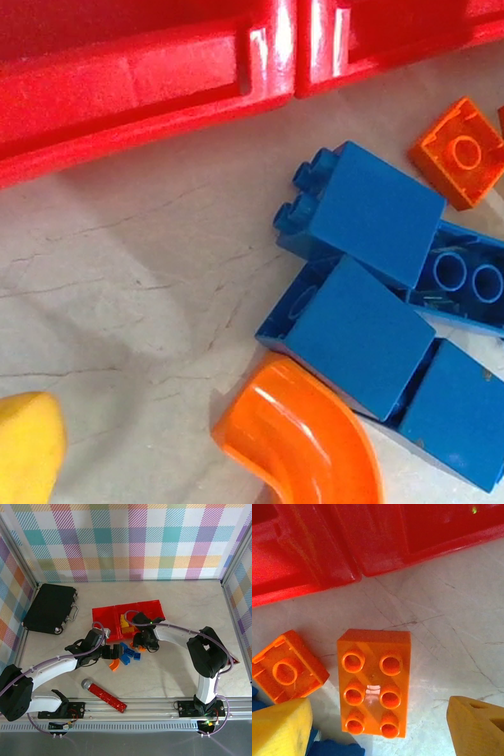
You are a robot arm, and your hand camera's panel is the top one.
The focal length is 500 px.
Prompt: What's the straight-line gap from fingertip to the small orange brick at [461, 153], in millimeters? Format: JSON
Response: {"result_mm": 133}

